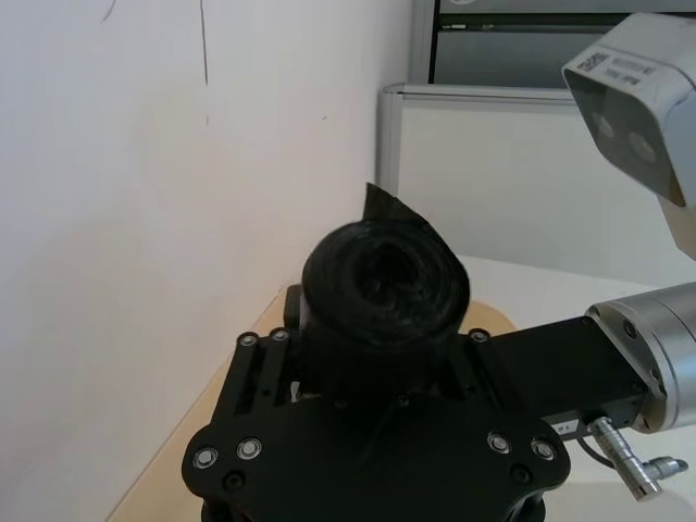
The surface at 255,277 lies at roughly 42.4 cm from the camera.
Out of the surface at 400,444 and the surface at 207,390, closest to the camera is the surface at 400,444.
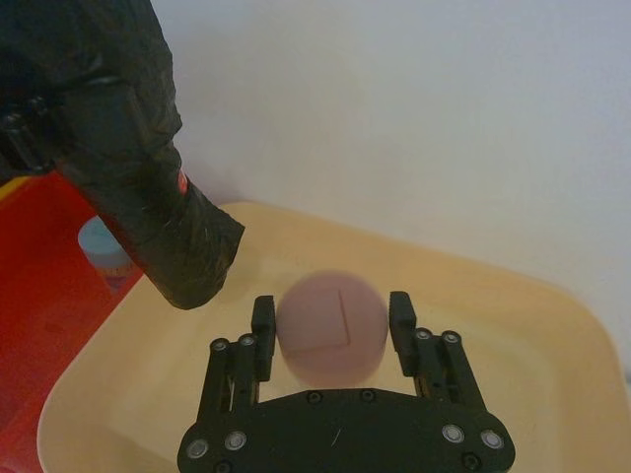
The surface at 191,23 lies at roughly 27.3 cm from the camera.
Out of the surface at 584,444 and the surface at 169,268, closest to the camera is the surface at 169,268.
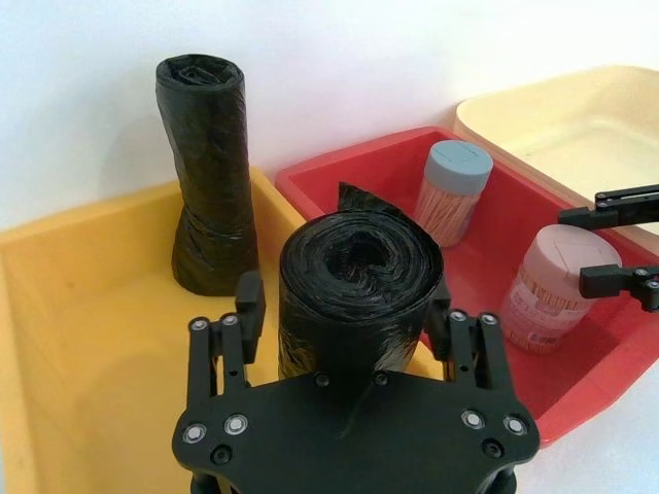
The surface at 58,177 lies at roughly 24.9 cm from the camera.
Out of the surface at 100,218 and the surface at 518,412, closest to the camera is the surface at 518,412.
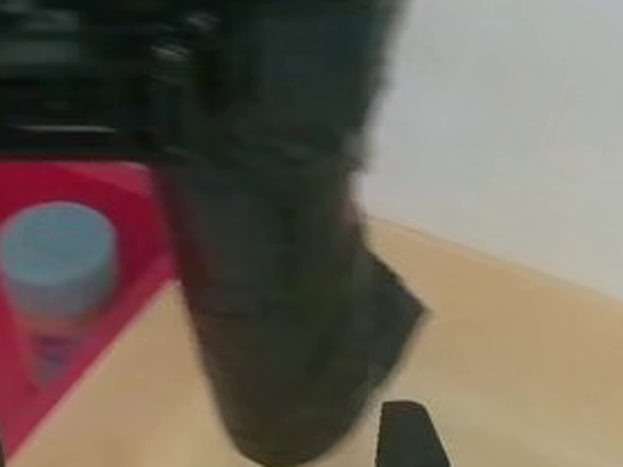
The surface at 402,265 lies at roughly 38.9 cm from the camera.
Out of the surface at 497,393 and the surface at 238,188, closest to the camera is the surface at 238,188.
